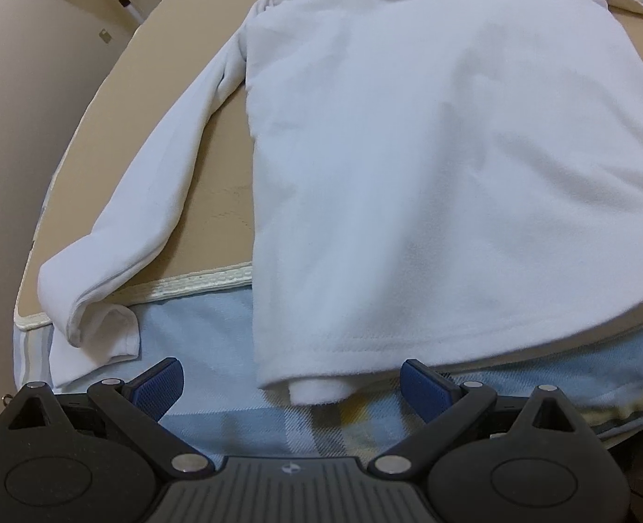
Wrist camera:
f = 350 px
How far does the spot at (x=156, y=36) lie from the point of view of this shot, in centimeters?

roughly 53.9 cm

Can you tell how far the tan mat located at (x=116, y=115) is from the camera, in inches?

roughly 16.4 in

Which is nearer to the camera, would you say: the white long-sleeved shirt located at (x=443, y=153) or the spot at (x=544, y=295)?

the spot at (x=544, y=295)

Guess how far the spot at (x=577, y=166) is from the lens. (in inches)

roughly 6.8 in

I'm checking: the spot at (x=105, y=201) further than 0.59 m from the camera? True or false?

false

